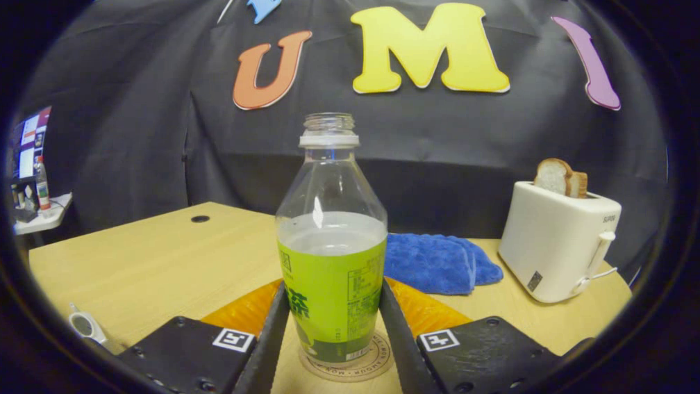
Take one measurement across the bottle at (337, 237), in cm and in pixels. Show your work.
Real size ≈ 5.4 cm
Edges: (278, 237), (386, 237)
Size in pixels = 386 − 278 = 108 px
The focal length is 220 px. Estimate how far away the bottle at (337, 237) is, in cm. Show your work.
Depth = focal length × real size / size in pixels = 220 × 5.4 / 108 = 11.0 cm
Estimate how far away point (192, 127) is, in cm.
83.9
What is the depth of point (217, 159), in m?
0.764
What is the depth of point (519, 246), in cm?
25.6
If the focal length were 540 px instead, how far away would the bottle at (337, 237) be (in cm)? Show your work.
Depth = focal length × real size / size in pixels = 540 × 5.4 / 108 = 27.0 cm
